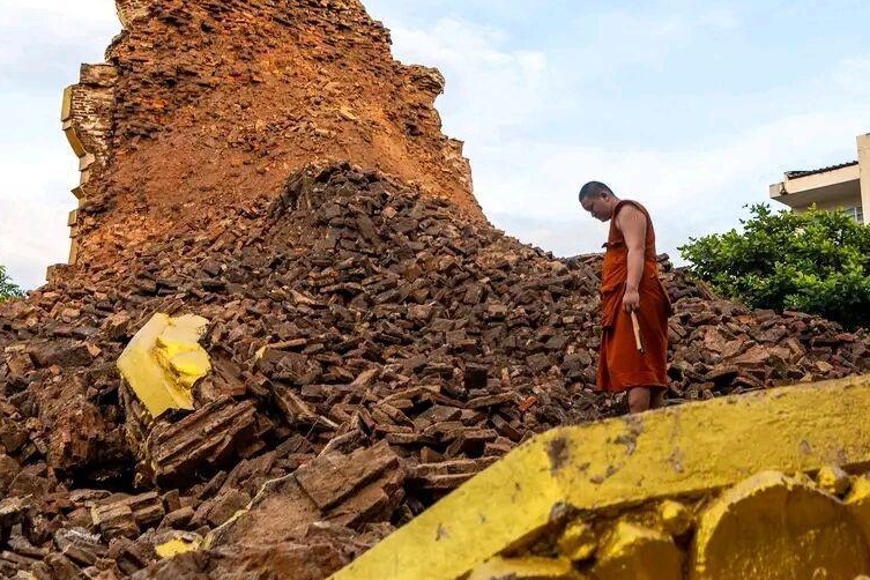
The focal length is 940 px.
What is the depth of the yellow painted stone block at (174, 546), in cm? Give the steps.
Edge pixels: (155, 555), (199, 541)
Physical size: about 20.9 cm
Size in the image = sqrt((199 - 155)^2 + (555 - 541)^2) = 46 px
Depth = focal length * physical size / size in the image = 940 * 20.9 / 46 = 427.1 cm
